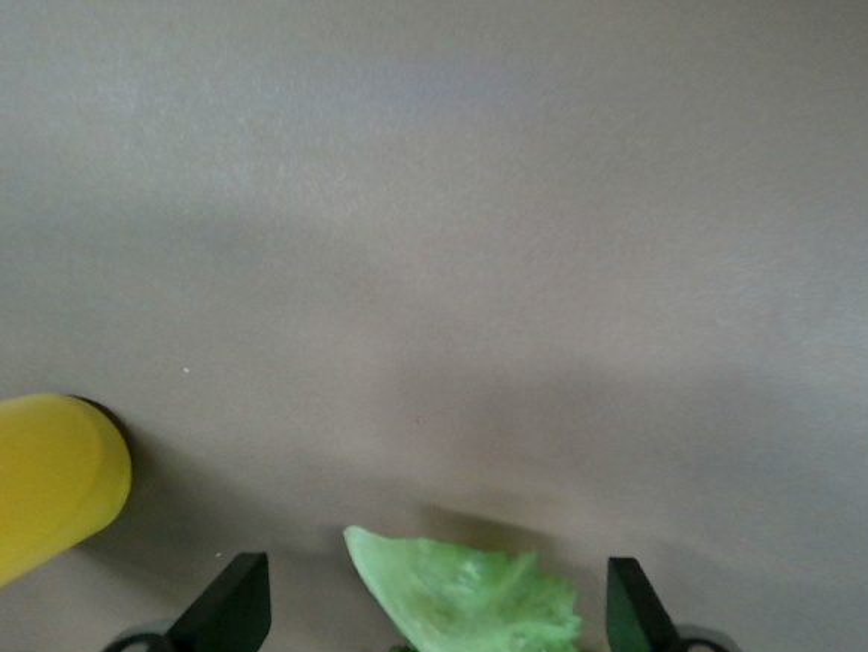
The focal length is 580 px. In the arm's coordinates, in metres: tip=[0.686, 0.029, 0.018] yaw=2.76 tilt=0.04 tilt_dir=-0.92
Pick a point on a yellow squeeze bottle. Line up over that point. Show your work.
Yellow squeeze bottle: at (64, 455)
Spot straight below the gripper: (443, 570)
Error right in the picture: about -0.104 m
Error up in the picture: about 0.036 m
Picture right, in the arm's axes = (cos(yaw), sin(yaw)) = (cos(2.76), sin(2.76)) = (-0.928, 0.372)
Picture up, in the arm's axes = (-sin(yaw), cos(yaw)) = (-0.372, -0.928)
Move = error right * picture right + error up * picture up = -0.104 * (-0.928, 0.372) + 0.036 * (-0.372, -0.928) = (0.083, -0.072) m
New position = tip + move = (0.686, 0.029) + (0.083, -0.072) = (0.769, -0.043) m
Length of the move = sqrt(0.083^2 + (-0.072)^2) = 0.110 m
Lined up to begin with (within 0.02 m)? 0.110 >= 0.02, so no
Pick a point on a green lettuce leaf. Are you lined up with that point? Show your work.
Green lettuce leaf: at (492, 622)
Spot straight below the gripper: (443, 570)
Error right in the picture: about 0.014 m
Error up in the picture: about -0.009 m
Picture right, in the arm's axes = (cos(yaw), sin(yaw)) = (cos(2.76), sin(2.76)) = (-0.928, 0.372)
Picture up, in the arm's axes = (-sin(yaw), cos(yaw)) = (-0.372, -0.928)
Move = error right * picture right + error up * picture up = 0.014 * (-0.928, 0.372) + (-0.009) * (-0.372, -0.928) = (-0.010, 0.014) m
New position = tip + move = (0.686, 0.029) + (-0.010, 0.014) = (0.676, 0.043) m
Length of the move = sqrt((-0.010)^2 + 0.014^2) = 0.017 m
Lined up (within 0.02 m)? 0.017 < 0.02, so yes
